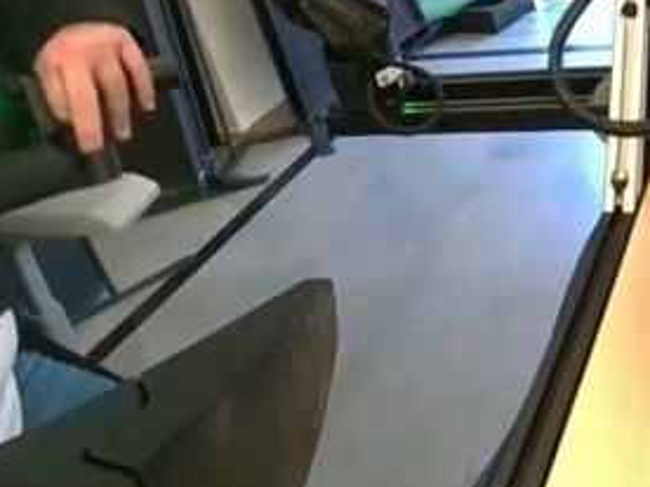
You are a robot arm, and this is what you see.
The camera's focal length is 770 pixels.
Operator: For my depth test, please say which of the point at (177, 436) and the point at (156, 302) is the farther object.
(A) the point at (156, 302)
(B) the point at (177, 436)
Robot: (A) the point at (156, 302)
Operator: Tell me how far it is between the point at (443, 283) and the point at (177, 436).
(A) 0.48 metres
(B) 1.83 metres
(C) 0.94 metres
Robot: (B) 1.83 metres
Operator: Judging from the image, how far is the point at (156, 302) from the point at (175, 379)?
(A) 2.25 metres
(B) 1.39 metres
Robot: (A) 2.25 metres
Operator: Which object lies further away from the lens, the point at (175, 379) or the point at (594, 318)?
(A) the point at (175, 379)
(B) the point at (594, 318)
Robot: (B) the point at (594, 318)
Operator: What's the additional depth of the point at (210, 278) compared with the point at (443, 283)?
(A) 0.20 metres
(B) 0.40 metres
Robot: (B) 0.40 metres
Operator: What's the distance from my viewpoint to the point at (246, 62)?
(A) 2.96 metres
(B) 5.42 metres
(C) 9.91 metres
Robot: (A) 2.96 metres
